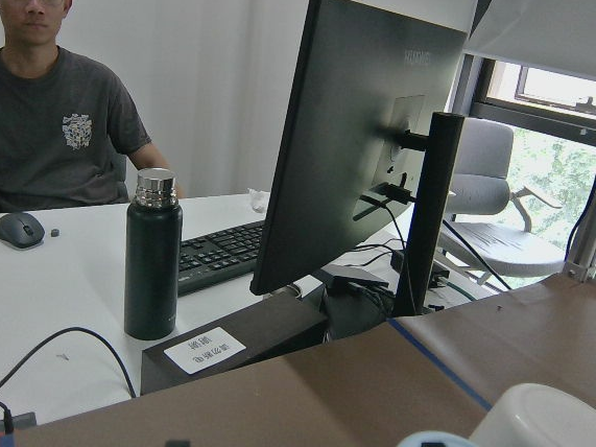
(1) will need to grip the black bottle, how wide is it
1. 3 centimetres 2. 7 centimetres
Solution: 2
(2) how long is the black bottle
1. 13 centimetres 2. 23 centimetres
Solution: 2
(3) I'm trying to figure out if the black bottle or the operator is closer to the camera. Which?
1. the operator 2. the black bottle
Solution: 2
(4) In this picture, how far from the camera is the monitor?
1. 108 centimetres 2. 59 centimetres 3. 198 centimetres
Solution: 2
